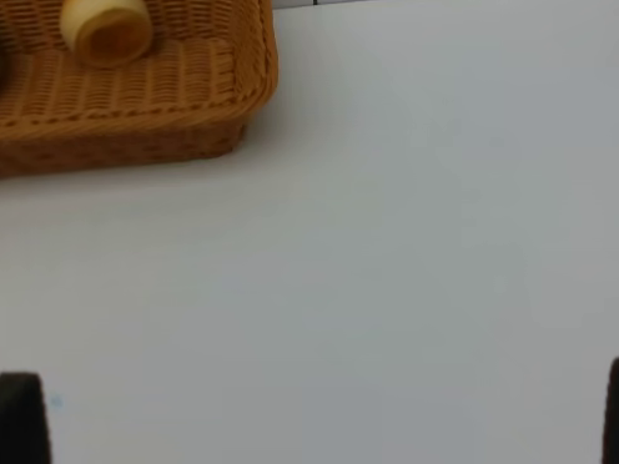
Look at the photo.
Prompt: How far away does the surface at (186, 296) sit from the point where this was shot? In mm, please.
Response: 462 mm

Prompt: How far away does the surface at (342, 462) sit from the point where this was shot? In mm, please.
Response: 387 mm

Prompt: How far away does the surface at (199, 381) sit from the point where this was shot? In mm, please.
Response: 423 mm

Prompt: How far away does the surface at (219, 166) sit from the point where this was shot? In mm, please.
Response: 537 mm

Prompt: How far away does the surface at (336, 79) sit from the point where this was shot? In mm, please.
Response: 597 mm

Prompt: How far away does the surface at (260, 309) sit from the point where this was shot? In mm, please.
Response: 452 mm

Prompt: 400 mm — is the surface at (346, 127) closer than that to the camera? (Y/N)
Response: N

